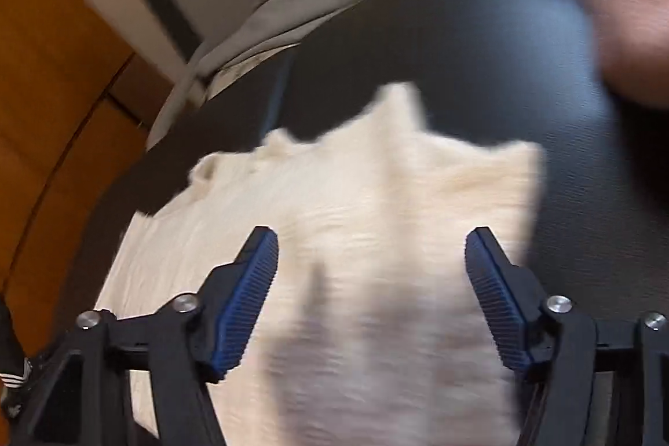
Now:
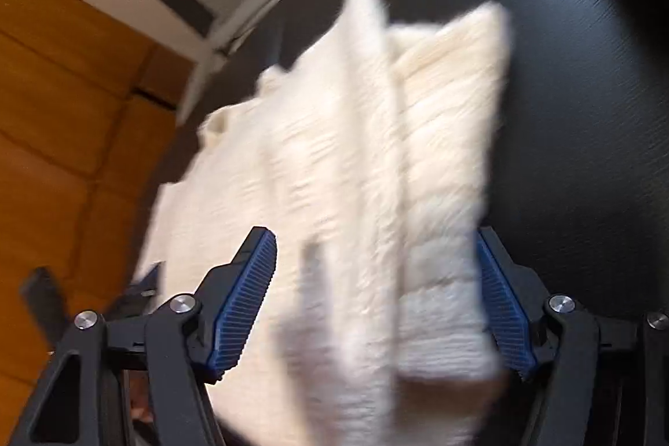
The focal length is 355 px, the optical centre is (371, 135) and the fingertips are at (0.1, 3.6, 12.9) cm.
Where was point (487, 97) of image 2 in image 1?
[525, 230]
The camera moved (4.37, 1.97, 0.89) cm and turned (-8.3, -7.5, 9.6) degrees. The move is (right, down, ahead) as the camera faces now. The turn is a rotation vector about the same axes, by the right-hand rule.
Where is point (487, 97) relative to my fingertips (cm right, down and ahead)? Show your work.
Match in image 1: (525, 230)
Lens distortion: too large to triangulate
Depth by eye ≈ 14.6 cm
Right of the camera ≈ 5.0 cm
Down from the camera ≈ -1.6 cm
From the fingertips = (right, down, depth) - fingertips = (5.0, -1.6, 14.6) - (0.1, 3.6, 12.9) = (4.9, -5.2, 1.7) cm
Between the fingers? no
